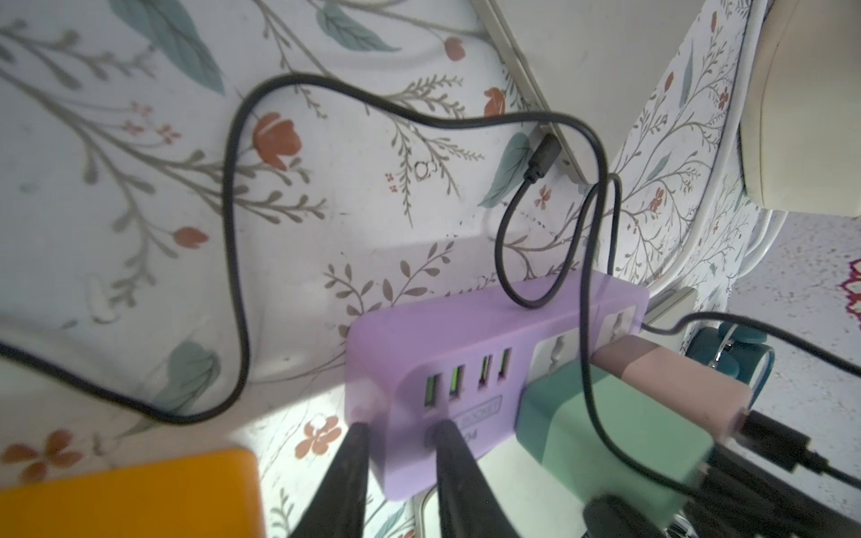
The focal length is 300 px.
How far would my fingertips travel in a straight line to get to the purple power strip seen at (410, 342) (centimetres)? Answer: 3.0 centimetres.
